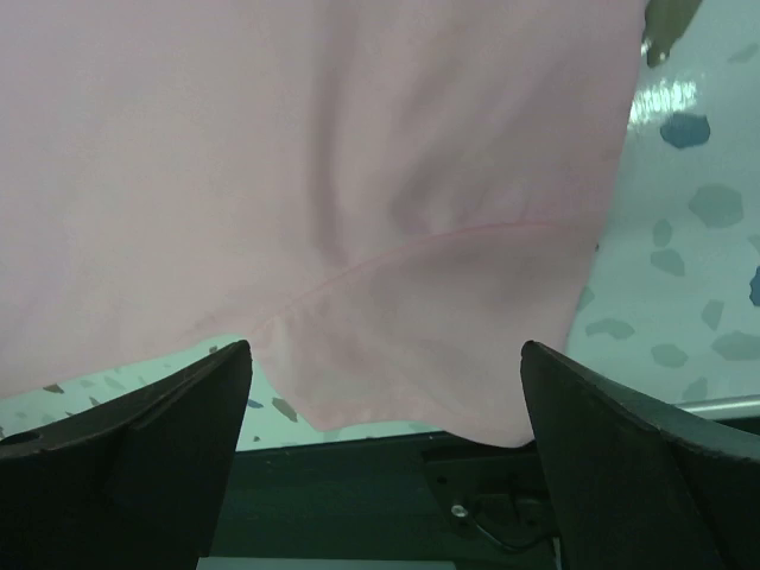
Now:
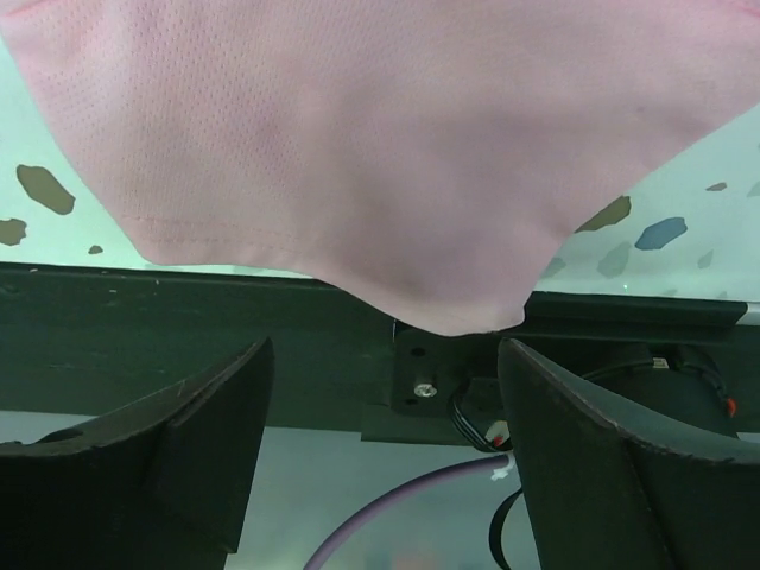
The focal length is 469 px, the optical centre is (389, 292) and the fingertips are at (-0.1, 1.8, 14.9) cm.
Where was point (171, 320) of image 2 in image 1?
[301, 477]
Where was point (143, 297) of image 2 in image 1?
[282, 465]
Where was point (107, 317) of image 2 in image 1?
[269, 480]
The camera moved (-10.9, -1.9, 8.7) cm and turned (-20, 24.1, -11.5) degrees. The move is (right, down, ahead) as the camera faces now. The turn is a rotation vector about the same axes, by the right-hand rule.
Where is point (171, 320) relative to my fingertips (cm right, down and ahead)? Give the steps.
In image 1: (301, 477)
Lens distortion: small
Corrected for the turn = (301, 477) rotated by (20, -24.1, 11.5) degrees = (54, 276)
Shift in x = 54 - 171 = -117 px
Pixels from centre = 54 - 389 = -335 px
Depth = (focal length × move right - pixels from centre × move ahead) / shift = (469 × (-10.9) - (-335) × 8.7) / (-117) = (-5112.1 - (-2914.5)) / (-117) = -2197.6 / (-117) = 18.8 cm
Right of the camera = (x - centre x) × depth / focal length = (171 - 389) × 18.8 / 469 = -8.7 cm
Down from the camera = (y - centre y) × depth / focal length = (320 - 292) × 18.8 / 469 = 1.1 cm
Offset = (right, down, depth) - fingertips = (-8.7, 1.1, 18.8) - (-0.1, 1.8, 14.9) = (-8.6, -0.7, 3.9) cm
Is that point where the fingertips would close? no
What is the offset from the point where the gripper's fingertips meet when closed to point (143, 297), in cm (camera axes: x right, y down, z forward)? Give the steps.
In image 1: (282, 465)
Lens distortion: small
Corrected for the turn = (282, 465) rotated by (20, -24.1, 11.5) degrees = (28, 261)
Shift in x = 28 - 143 = -115 px
Pixels from centre = 28 - 389 = -361 px
Depth = (focal length × move right - pixels from centre × move ahead) / shift = (469 × (-10.9) - (-361) × 8.7) / (-115) = (-5112.1 - (-3140.7)) / (-115) = -1971.4 / (-115) = 17.1 cm
Right of the camera = (x - centre x) × depth / focal length = (143 - 389) × 17.1 / 469 = -9.0 cm
Down from the camera = (y - centre y) × depth / focal length = (297 - 292) × 17.1 / 469 = 0.2 cm
Offset = (right, down, depth) - fingertips = (-9.0, 0.2, 17.1) - (-0.1, 1.8, 14.9) = (-8.9, -1.6, 2.2) cm
Is that point where the fingertips would close? no
